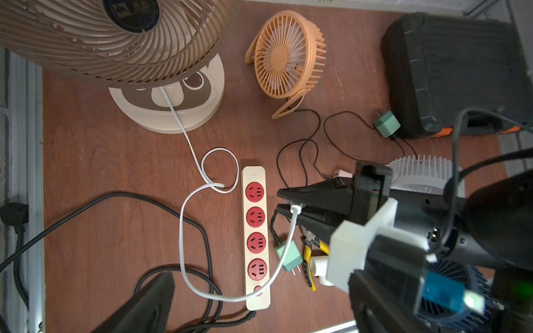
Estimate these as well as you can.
the power strip at x=254, y=178 offset from the jaw tips along pointing direction: 27 cm
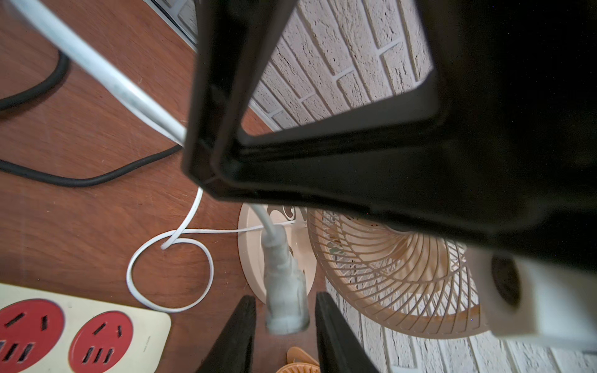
the beige fan offset from the jaw tips along pointing direction: 11 cm
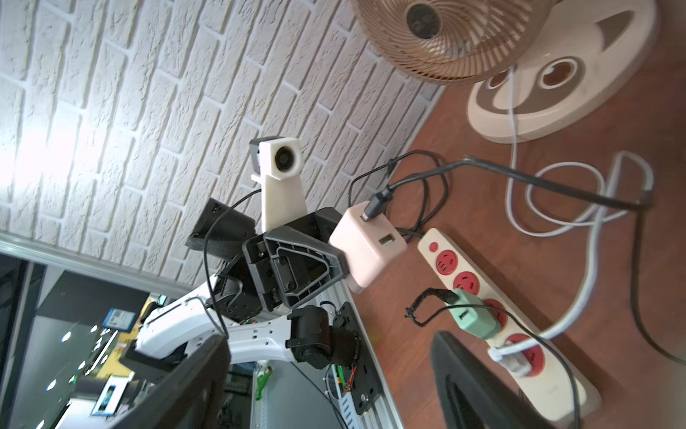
the pale pink USB adapter offset from the jaw tips along pointing direction: 7 cm
